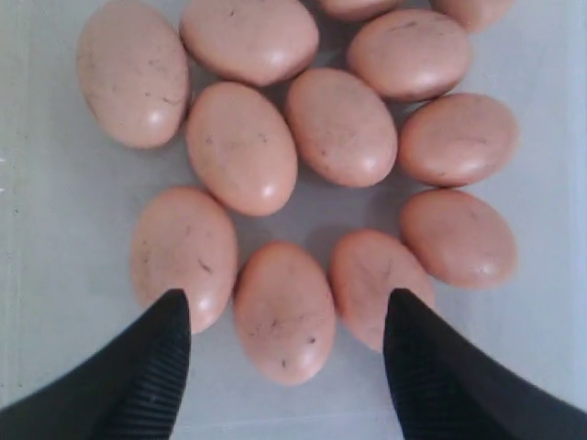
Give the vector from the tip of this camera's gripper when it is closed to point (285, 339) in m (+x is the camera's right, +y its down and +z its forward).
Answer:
(-0.002, 0.021, 0.052)

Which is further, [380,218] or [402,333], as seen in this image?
[380,218]

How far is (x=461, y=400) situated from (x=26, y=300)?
0.635ft

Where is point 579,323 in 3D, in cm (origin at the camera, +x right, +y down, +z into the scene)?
(15.9, 6.8, 25.3)

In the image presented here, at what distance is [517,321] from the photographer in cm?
24.7

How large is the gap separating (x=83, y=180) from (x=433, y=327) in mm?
172

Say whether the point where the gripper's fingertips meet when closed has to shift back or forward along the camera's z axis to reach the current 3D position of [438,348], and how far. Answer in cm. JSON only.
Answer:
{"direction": "back", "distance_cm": 3.1}

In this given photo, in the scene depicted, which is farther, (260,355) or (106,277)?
(106,277)

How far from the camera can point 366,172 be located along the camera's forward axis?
0.192 m

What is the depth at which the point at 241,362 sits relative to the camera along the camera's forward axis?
0.218 m

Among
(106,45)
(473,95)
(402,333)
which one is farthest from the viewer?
(473,95)

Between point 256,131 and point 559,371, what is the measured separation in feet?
0.704

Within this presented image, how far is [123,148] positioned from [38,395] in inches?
6.15

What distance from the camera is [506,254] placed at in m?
0.197

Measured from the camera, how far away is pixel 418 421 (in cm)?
9.7

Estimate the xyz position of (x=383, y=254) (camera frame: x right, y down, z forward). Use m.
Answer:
(0.038, 0.022, 0.186)

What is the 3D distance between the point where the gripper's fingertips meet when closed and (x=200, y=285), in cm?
6.0

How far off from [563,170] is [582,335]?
0.092 m

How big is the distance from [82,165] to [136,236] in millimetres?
61

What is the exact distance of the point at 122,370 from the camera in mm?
79

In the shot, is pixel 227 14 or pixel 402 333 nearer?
pixel 402 333

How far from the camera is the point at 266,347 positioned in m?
0.172

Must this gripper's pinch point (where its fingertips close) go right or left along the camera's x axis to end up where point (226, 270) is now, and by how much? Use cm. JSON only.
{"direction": "left", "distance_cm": 2.5}

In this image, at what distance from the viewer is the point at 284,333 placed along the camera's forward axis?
17.2 centimetres

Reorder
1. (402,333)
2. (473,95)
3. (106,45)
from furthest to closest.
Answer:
(473,95), (106,45), (402,333)

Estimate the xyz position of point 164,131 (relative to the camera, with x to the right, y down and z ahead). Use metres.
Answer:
(-0.050, -0.027, 0.178)

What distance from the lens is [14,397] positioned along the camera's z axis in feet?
0.656
